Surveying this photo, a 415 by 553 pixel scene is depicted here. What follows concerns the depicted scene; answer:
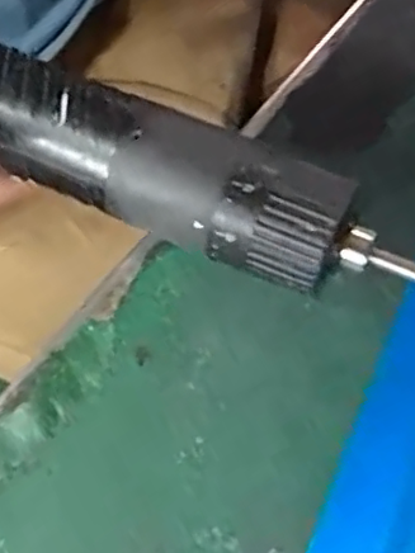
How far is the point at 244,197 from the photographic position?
0.189 metres

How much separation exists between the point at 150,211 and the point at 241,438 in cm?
6.7

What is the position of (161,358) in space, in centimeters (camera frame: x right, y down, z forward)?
(-1.3, 2.3, 21.4)

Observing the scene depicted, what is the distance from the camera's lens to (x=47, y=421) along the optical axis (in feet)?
0.678

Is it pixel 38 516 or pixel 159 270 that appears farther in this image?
pixel 159 270

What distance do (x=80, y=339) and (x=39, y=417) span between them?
0.025m

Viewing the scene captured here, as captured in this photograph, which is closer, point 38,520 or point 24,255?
point 38,520

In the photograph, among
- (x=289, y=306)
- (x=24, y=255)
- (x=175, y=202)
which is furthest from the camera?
(x=24, y=255)

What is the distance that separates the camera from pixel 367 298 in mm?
220

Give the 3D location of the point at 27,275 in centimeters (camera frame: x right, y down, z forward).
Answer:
(-8.7, 0.0, 35.7)

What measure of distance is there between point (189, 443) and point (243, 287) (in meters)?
0.047

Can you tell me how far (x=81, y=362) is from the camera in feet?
0.702

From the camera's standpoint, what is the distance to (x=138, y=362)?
213mm

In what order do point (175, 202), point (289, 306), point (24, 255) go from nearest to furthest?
point (175, 202), point (289, 306), point (24, 255)

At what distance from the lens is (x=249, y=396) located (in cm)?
21.2

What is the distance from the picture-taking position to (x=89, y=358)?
0.704 feet

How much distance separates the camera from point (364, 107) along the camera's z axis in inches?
9.67

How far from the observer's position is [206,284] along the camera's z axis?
0.220 meters

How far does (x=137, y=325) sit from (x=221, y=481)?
0.049 meters

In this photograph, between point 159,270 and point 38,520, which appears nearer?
point 38,520

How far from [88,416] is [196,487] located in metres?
0.035

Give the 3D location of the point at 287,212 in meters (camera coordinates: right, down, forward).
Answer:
(0.020, -0.016, 0.187)

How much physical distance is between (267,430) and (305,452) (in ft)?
0.038
